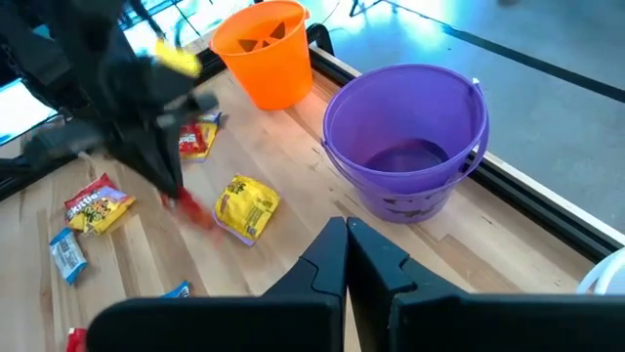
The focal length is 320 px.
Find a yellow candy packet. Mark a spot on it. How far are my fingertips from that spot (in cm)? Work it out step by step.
Where the fingertips would meet: at (349, 230), depth ≈ 10.9 cm
Yellow candy packet: at (246, 204), depth ≈ 39.5 cm
Ahead = object depth - fingertip depth = 39.5 - 10.9 = 28.6 cm
Right of the fingertips ≈ -10.1 cm
Down from the fingertips ≈ 1.7 cm
Distance = √(ahead² + right² + down²) = √(28.6² + (-10.1)² + 1.7²) = 30.4 cm
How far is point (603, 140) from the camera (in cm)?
128.6
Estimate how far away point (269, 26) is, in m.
0.535
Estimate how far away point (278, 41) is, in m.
0.431
